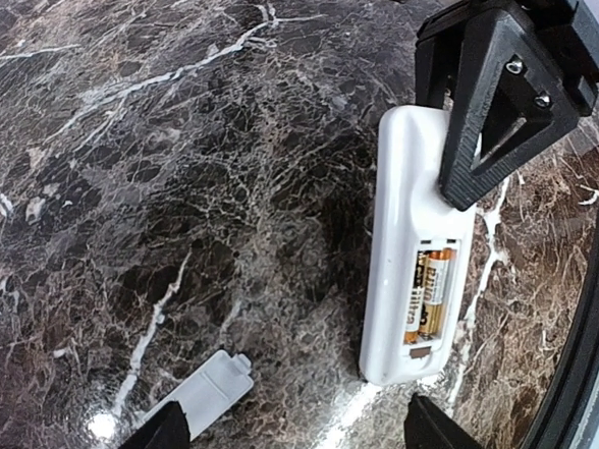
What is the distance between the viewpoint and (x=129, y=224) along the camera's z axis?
17.0 cm

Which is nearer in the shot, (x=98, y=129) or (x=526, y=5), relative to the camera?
(x=526, y=5)

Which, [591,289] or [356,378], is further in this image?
[591,289]

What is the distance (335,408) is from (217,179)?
0.137 meters

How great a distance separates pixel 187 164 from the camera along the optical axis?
188 mm

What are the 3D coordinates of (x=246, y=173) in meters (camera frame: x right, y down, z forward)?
(-0.030, -0.028, 0.193)

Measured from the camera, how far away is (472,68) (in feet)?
0.381

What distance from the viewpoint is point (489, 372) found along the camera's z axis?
183 millimetres

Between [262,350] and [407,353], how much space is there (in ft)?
0.229

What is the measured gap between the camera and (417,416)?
8.3cm

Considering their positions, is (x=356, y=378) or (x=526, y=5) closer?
(x=526, y=5)

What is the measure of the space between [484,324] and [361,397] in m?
0.093

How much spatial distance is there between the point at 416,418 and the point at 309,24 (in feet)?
0.882

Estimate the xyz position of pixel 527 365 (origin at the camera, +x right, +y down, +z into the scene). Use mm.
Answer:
(155, 94, 189)

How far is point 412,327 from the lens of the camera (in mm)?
145

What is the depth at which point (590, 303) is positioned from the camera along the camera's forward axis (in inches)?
8.64

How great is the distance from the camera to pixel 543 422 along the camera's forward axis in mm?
178

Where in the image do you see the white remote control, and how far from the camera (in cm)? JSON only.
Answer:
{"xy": [405, 242], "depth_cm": 13.8}
